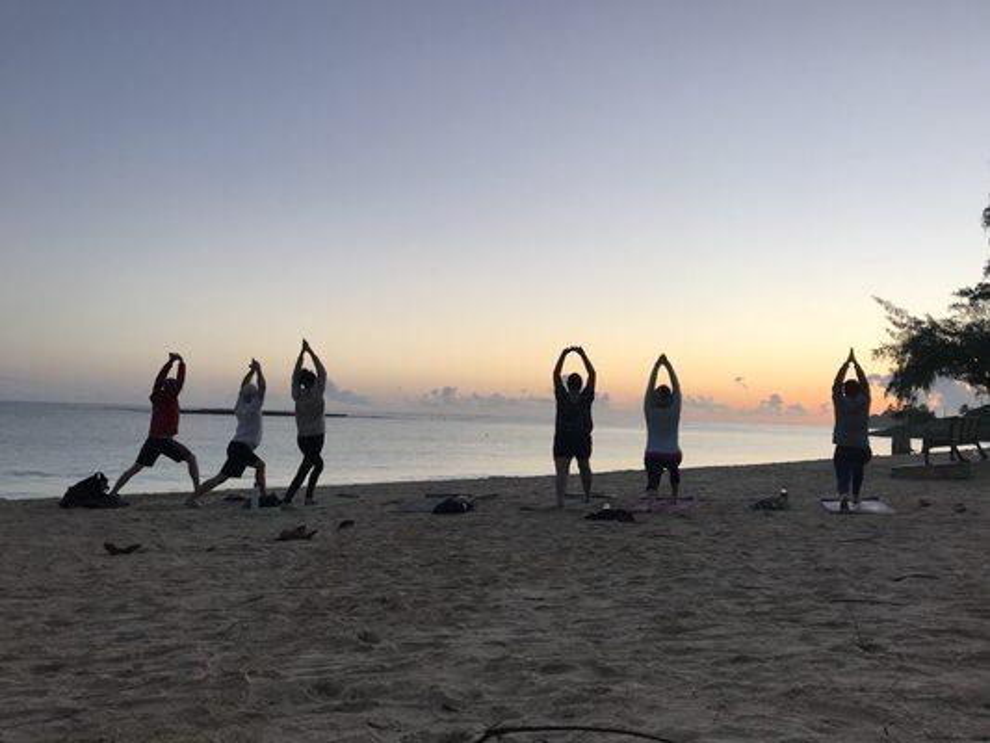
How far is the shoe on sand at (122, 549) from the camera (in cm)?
814.8
